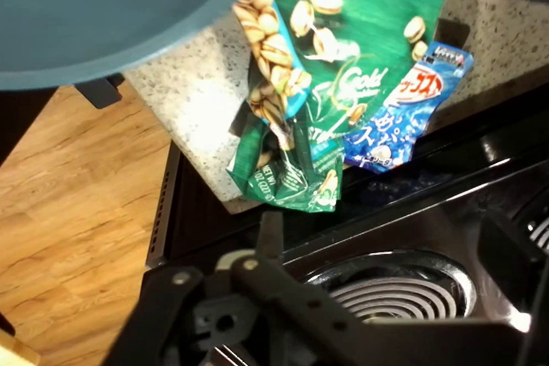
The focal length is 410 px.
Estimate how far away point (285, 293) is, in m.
0.097
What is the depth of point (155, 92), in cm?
30.5
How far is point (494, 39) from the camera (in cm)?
31.3
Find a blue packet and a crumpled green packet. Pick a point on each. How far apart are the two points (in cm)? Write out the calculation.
Blue packet: at (410, 110), depth ≈ 31.8 cm
Crumpled green packet: at (362, 52), depth ≈ 26.4 cm
Offset across the image ≈ 5.2 cm
Depth offset = 31.8 - 26.4 = 5.4 cm
Total distance = √(offset across the image² + depth offset²) = √(5.2² + 5.4²) = 7.5 cm
